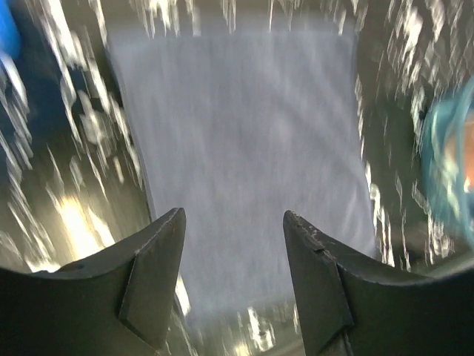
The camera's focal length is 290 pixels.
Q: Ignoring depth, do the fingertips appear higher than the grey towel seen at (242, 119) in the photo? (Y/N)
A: N
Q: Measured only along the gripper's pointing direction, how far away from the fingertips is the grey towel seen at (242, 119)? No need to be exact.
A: roughly 0.19 m
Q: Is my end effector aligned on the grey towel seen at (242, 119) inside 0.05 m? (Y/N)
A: N
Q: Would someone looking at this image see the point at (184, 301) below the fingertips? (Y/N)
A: Y
